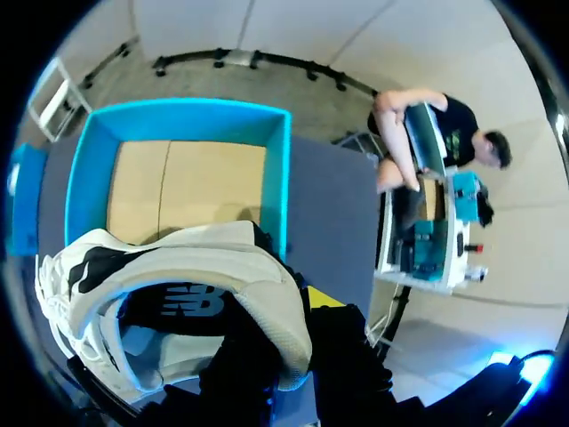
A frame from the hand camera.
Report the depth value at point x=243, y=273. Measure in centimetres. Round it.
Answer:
8 cm.
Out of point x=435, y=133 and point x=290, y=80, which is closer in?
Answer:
Point x=435, y=133.
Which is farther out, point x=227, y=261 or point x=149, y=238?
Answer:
Point x=149, y=238.
